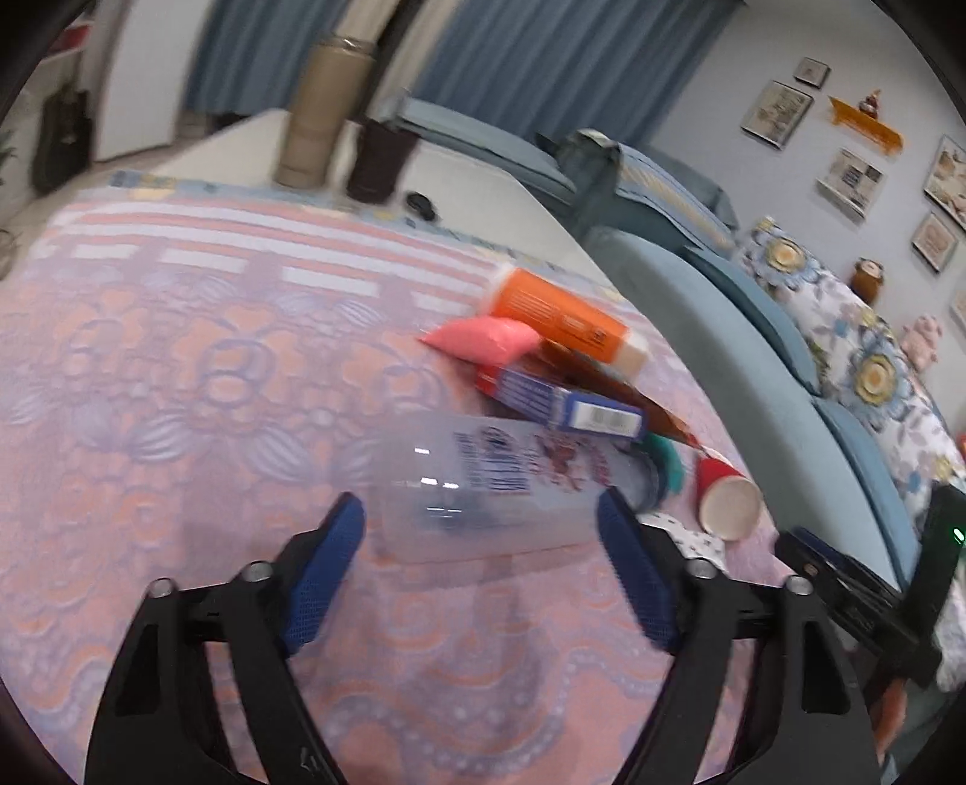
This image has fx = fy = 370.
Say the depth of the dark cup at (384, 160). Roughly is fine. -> 34 cm
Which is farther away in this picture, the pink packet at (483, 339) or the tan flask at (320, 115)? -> The tan flask
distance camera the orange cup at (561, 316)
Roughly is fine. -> 23 cm
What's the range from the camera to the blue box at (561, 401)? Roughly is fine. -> 16 cm
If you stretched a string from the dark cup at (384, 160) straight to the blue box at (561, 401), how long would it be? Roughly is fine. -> 35 cm
